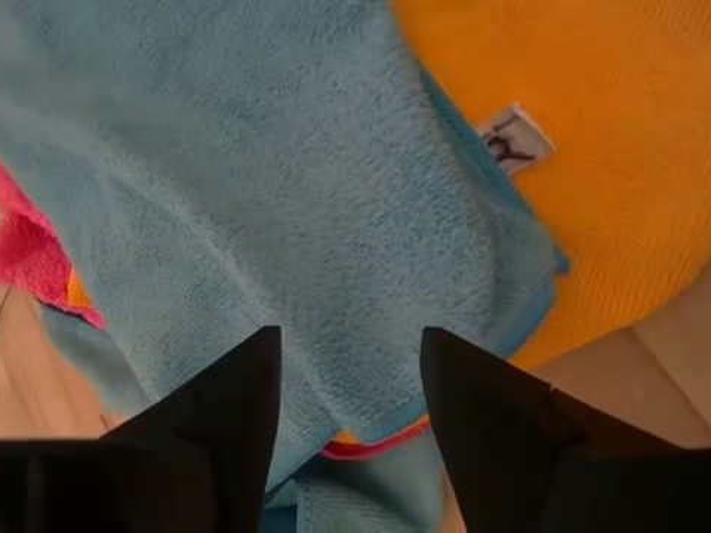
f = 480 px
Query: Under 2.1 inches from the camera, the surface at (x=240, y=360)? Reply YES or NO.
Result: NO.
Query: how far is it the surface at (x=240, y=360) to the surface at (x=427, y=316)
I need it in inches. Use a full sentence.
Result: Measured in 3D, the distance from the surface at (x=240, y=360) to the surface at (x=427, y=316) is 2.8 inches.
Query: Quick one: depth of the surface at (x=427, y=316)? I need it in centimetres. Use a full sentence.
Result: The depth of the surface at (x=427, y=316) is 14.3 centimetres.
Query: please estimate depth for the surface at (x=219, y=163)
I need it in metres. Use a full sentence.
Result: The surface at (x=219, y=163) has a depth from the camera of 0.163 metres.
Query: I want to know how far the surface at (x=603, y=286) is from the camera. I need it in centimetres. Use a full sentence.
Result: The surface at (x=603, y=286) appears at a camera distance of 15.3 centimetres.
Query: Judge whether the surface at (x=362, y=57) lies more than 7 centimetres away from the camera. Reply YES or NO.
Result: YES.
